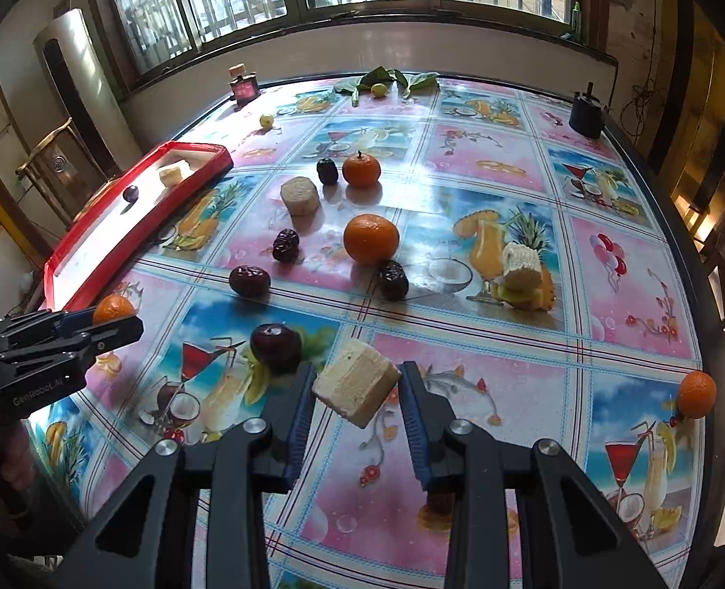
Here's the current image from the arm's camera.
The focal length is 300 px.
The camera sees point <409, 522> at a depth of 11 cm.
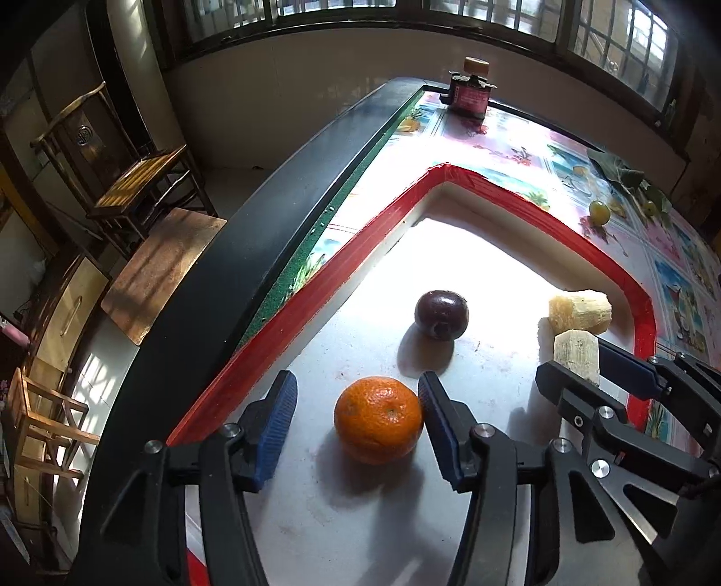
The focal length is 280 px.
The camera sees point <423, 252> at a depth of 17 cm.
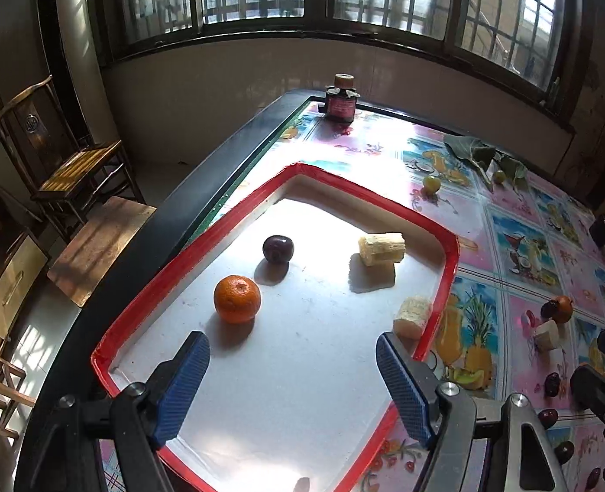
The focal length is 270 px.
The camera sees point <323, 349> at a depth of 19 cm.
